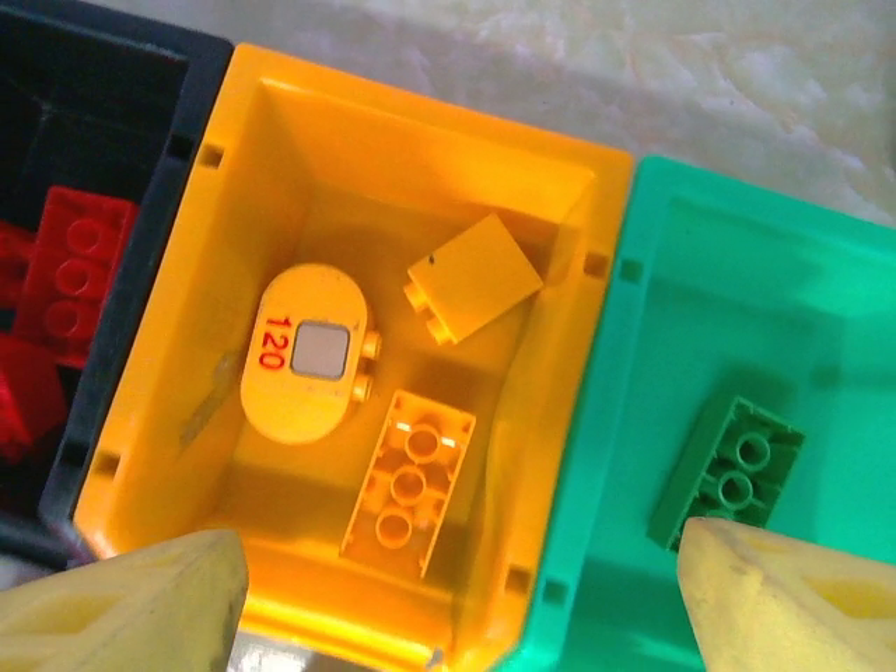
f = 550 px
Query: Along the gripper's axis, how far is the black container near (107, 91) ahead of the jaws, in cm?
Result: 14.2 centimeters
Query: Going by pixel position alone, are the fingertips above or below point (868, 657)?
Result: above
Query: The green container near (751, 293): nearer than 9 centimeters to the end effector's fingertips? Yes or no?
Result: no
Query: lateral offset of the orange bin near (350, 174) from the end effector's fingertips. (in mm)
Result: left by 40 millimeters
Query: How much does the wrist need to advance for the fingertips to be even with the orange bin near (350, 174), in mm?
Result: 143 millimeters
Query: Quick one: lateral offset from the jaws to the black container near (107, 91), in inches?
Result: left by 4.9 inches
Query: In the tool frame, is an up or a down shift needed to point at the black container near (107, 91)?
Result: up
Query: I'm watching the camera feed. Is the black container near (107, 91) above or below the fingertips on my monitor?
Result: above
